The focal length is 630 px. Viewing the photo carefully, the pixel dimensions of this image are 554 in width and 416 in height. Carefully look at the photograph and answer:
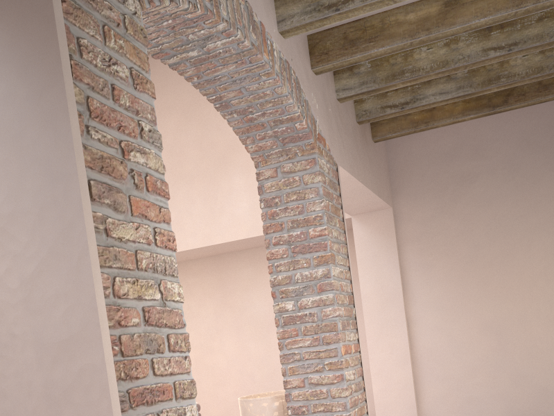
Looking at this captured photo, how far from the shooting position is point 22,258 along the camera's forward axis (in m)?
1.67

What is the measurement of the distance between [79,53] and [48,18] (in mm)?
105

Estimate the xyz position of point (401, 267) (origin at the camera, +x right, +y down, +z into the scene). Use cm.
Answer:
(114, 54, 584)

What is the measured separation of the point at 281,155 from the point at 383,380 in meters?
2.74

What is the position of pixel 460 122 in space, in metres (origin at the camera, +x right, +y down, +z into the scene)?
(1.45, -0.65, 5.31)

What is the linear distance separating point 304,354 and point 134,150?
2.07 m

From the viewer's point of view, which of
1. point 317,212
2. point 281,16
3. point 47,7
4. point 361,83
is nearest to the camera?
point 47,7

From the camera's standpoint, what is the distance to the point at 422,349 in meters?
5.64

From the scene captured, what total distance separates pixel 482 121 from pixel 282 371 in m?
3.21

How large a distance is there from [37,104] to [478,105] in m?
4.12

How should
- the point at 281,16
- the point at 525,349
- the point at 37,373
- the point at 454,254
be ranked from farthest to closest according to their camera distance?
the point at 454,254
the point at 525,349
the point at 281,16
the point at 37,373

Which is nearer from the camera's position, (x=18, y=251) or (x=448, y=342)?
(x=18, y=251)

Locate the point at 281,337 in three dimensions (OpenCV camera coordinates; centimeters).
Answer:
(3, 76, 371)

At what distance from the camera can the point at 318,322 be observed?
365 centimetres

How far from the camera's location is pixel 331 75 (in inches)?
175

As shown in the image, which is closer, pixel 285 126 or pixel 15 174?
pixel 15 174

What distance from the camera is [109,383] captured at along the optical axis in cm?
153

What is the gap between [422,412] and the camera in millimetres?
5545

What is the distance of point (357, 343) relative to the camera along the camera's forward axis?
3914 millimetres

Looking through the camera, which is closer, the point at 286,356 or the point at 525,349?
the point at 286,356

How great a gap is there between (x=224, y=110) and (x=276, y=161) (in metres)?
0.47

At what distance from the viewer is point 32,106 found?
5.61 feet

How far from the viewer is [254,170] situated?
256 inches
